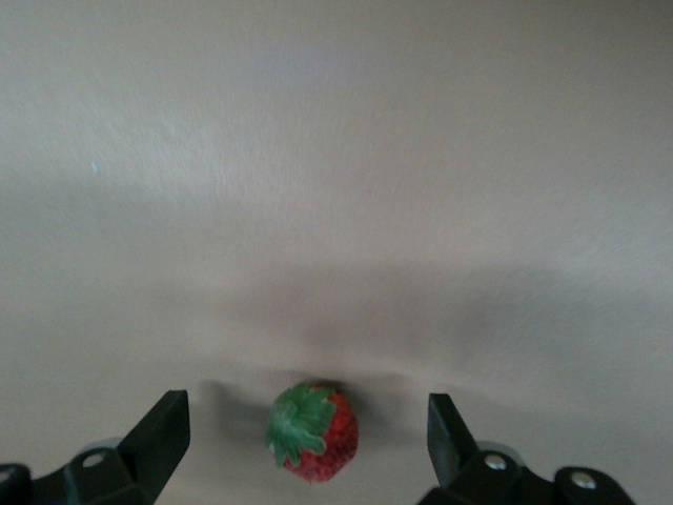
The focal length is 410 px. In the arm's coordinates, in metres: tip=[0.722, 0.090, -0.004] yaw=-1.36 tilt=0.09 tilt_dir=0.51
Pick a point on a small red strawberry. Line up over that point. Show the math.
Small red strawberry: pixel (311, 437)
Where the gripper would land: (312, 402)
Offset right in the image ≈ 0.002 m
Offset up in the image ≈ -0.001 m
Image right, in the arm's axes = (cos(yaw), sin(yaw)) = (cos(-1.36), sin(-1.36)) = (0.209, -0.978)
Image up, in the arm's axes = (-sin(yaw), cos(yaw)) = (0.978, 0.209)
Move = offset right * image right + offset up * image up = 0.002 * (0.209, -0.978) + (-0.001) * (0.978, 0.209) = (-0.001, -0.002) m
Target = tip + move = (0.722, 0.090) + (-0.001, -0.002) = (0.721, 0.088) m
Distance to move = sqrt((-0.001)^2 + (-0.002)^2) = 0.002 m
Already lined up (within 0.02 m)? 0.002 < 0.02, so yes
